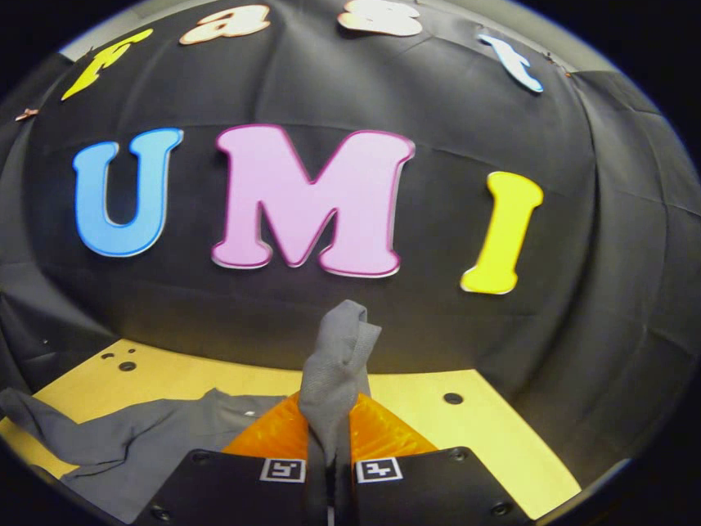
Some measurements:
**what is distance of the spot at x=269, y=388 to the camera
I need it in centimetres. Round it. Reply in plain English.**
I'd say 50 centimeters.

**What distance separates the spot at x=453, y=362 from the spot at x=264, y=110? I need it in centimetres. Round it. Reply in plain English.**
Looks like 77 centimeters.

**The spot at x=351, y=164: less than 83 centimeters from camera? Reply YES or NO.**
YES.

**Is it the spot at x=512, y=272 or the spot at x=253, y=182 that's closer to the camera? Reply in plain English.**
The spot at x=253, y=182 is nearer.

